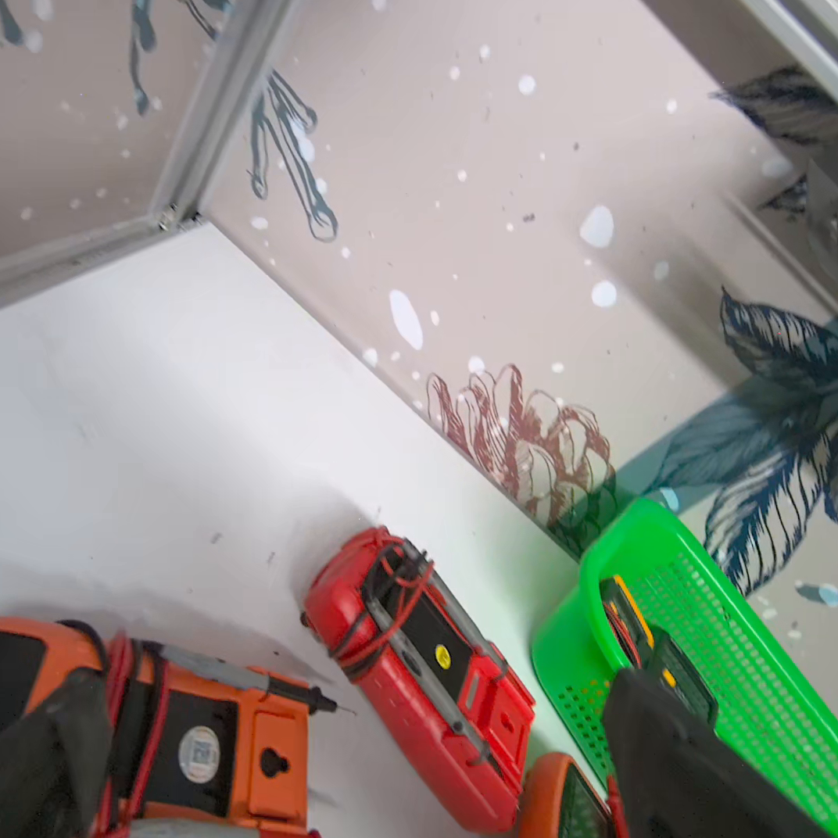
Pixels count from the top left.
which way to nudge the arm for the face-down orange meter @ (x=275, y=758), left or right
left
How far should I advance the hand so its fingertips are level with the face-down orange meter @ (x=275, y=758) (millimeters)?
90 millimeters
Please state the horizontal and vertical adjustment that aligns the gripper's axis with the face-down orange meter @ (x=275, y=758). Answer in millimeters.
left by 40 millimeters / down by 172 millimeters
